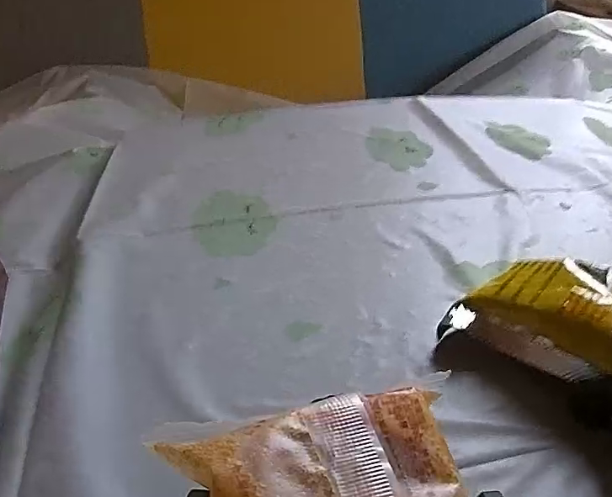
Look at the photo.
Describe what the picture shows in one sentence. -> A clear plastic packet with orange-brown contents and a shiny yellow package lie on a pale tablecloth with green shapes, in front of a grey, yellow and blue backdrop.
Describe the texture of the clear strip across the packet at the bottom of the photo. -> The strip has a ridged texture of fine parallel lines.
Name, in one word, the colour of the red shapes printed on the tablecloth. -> Green
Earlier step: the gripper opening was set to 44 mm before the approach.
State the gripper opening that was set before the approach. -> The gripper opening was set to 44 mm.
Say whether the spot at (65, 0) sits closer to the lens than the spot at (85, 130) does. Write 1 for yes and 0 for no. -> 0
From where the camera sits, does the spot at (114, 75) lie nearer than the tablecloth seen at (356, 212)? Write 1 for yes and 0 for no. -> 0
